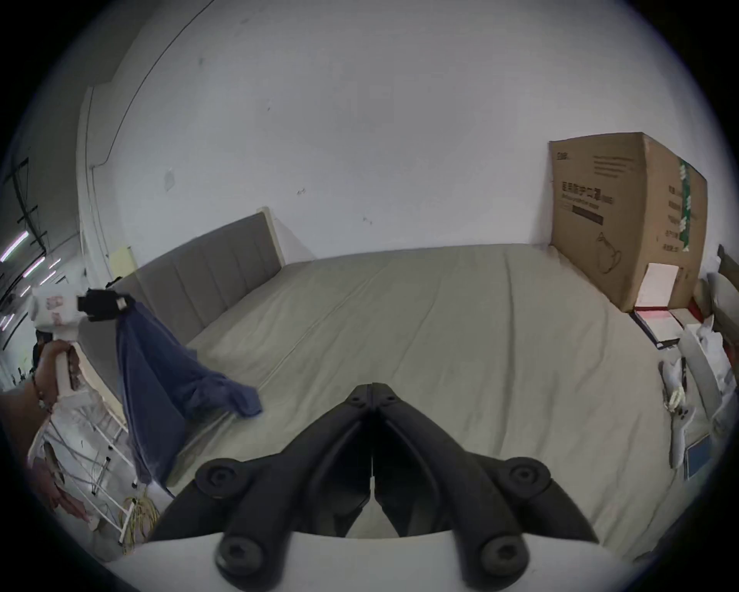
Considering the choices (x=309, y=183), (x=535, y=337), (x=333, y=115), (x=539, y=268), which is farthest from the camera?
(x=309, y=183)

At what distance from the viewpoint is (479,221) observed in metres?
0.897

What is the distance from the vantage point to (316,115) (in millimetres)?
819

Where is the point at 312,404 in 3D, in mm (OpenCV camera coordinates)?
(-106, 202, 367)

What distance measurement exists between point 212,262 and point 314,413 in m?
0.834

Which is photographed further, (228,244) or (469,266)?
(228,244)

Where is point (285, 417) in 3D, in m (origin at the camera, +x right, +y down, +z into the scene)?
(-0.157, 0.226, 0.347)

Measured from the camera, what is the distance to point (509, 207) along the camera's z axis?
821 mm

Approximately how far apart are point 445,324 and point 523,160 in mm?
858

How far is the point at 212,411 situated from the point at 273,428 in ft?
0.616

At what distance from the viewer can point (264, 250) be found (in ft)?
3.702

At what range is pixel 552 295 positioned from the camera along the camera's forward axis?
485 millimetres

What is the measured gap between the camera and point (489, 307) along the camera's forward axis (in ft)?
1.674

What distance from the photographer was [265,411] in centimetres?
36.3

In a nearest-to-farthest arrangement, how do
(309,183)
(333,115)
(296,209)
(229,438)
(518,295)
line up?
(229,438), (518,295), (333,115), (309,183), (296,209)

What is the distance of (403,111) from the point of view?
28.76 inches

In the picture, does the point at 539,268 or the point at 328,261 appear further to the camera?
the point at 328,261

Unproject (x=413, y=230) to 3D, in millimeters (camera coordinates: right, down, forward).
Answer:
(212, -317, 1014)

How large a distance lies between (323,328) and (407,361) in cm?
26.4

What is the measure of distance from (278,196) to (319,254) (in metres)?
0.422

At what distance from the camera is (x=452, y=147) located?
0.768 meters

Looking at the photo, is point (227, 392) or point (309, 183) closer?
point (227, 392)

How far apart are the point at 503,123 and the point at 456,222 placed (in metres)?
0.536
